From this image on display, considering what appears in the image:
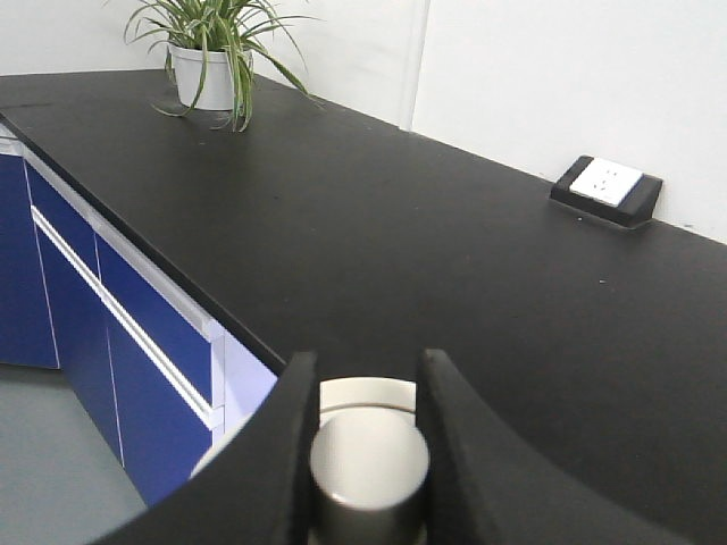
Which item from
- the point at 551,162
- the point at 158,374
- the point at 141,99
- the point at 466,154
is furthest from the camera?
the point at 141,99

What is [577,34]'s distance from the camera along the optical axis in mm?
994

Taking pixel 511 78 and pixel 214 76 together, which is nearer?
pixel 511 78

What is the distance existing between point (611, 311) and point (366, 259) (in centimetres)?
30.8

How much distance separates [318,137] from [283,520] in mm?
1163

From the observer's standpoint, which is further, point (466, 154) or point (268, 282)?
point (466, 154)

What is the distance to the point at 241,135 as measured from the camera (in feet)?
3.780

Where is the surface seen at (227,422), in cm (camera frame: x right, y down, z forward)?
(-19.2, 24.2, 80.5)

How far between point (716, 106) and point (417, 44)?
0.623 meters

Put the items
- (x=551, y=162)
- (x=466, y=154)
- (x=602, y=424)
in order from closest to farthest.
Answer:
(x=602, y=424) → (x=551, y=162) → (x=466, y=154)

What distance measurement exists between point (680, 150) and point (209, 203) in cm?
75.9

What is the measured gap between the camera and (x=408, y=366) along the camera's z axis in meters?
0.548

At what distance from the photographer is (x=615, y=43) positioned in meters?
0.951

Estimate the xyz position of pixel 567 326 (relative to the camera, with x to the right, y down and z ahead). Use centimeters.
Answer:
(23.5, 8.3, 64.2)

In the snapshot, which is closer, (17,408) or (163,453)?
(163,453)

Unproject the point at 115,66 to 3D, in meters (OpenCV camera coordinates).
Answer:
(-0.650, -0.497, 1.491)

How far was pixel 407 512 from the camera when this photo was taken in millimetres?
97

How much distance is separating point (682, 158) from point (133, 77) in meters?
1.300

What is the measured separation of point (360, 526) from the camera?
0.310ft

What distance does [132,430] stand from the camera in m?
1.123

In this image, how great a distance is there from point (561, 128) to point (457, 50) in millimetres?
290

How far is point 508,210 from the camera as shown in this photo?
3.094ft

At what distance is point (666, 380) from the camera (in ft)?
1.873
